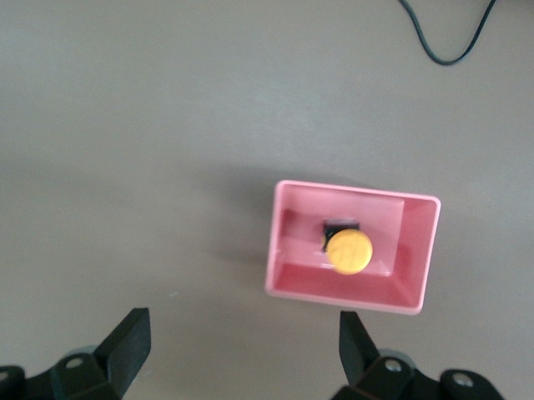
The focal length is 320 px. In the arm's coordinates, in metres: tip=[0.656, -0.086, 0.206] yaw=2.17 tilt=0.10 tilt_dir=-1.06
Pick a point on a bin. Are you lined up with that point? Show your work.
Bin: at (288, 251)
Spot straight below the gripper: (270, 249)
Gap right in the image ≈ 0.015 m
Gap up in the image ≈ -0.019 m
Image right, in the arm's axes = (cos(yaw), sin(yaw)) = (cos(2.17), sin(2.17)) = (-0.564, 0.826)
Image up, in the arm's axes = (-sin(yaw), cos(yaw)) = (-0.826, -0.564)
Move = gap right × image right + gap up × image up = 0.015 × (-0.564, 0.826) + (-0.019) × (-0.826, -0.564) = (0.007, 0.023) m
Goal = tip + move = (0.656, -0.086) + (0.007, 0.023) = (0.663, -0.063) m
Length of the move = √(0.007² + 0.023²) = 0.024 m
Lined up (within 0.02 m)? 0.024 ≥ 0.02, so no
